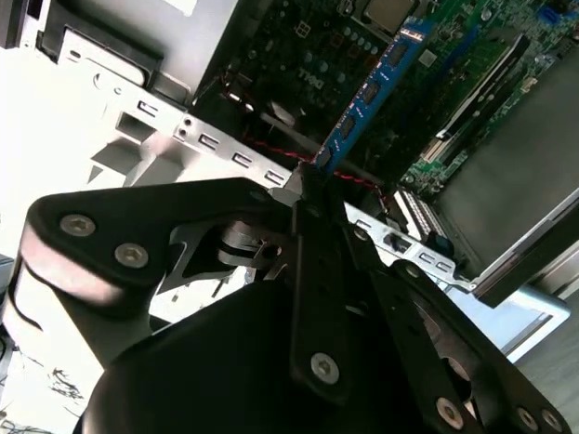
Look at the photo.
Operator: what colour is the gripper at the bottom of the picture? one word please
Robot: black
Operator: For this image, is the camera closer to the surface at (45, 407) or not, when compared with the motherboard at (456, 50)?
Robot: no
Operator: How far away does the spot at (224, 152) sit from the point where this was shot?
Robot: Looking through the camera, the spot at (224, 152) is about 8.5 inches away.
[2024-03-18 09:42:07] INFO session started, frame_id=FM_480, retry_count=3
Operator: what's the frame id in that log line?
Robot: it's FM_480
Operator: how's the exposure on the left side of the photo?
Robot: it's overexposed there, with the bright areas washed out to white.
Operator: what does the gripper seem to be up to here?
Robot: it looks like it's putting a memory stick into an open computer or taking one out.
